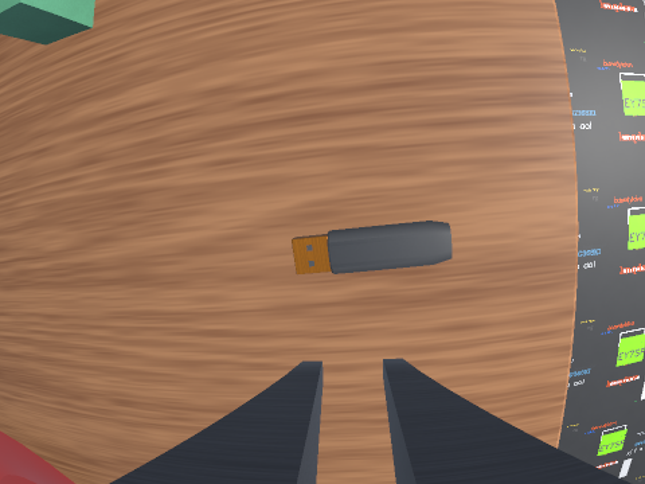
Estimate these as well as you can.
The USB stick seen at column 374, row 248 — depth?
Close to 12.7 centimetres.
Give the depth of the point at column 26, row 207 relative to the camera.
Somewhere near 15.6 centimetres.
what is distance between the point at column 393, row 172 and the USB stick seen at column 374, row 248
Around 2.6 centimetres.
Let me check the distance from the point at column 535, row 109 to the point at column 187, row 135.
~12.2 centimetres
